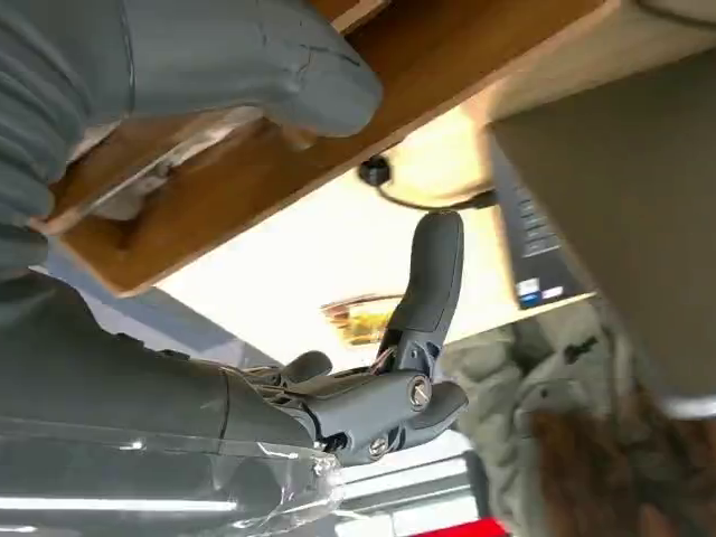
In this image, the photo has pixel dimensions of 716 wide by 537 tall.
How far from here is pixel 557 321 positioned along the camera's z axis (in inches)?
30.41

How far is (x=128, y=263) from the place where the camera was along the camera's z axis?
19.4cm

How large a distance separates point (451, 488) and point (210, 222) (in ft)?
13.190

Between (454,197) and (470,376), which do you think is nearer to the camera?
(454,197)

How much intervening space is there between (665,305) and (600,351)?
2.361 ft

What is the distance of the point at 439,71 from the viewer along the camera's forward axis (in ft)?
0.456

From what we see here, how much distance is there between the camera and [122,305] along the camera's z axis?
1.756m

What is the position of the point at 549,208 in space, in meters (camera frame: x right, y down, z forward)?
(0.071, -0.022, 0.176)

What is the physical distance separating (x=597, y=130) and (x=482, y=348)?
626 millimetres

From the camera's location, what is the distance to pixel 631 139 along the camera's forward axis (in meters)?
0.204

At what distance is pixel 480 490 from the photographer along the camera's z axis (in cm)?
345.3

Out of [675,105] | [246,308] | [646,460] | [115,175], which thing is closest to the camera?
[115,175]

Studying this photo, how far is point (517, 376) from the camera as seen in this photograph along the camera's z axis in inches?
31.27

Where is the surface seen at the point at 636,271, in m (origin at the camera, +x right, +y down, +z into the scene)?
(0.076, 0.001, 0.128)

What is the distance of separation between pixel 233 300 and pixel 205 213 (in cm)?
27.2

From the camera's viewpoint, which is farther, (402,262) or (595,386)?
(595,386)

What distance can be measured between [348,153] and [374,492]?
4.086 metres

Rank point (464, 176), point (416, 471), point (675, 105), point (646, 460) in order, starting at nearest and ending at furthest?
point (675, 105)
point (464, 176)
point (646, 460)
point (416, 471)

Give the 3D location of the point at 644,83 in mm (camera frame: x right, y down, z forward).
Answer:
(161, -104, 263)

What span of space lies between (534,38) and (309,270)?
31.2cm

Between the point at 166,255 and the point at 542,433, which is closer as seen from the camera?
the point at 166,255

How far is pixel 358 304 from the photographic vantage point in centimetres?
46.6

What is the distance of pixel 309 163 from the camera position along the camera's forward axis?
154 millimetres
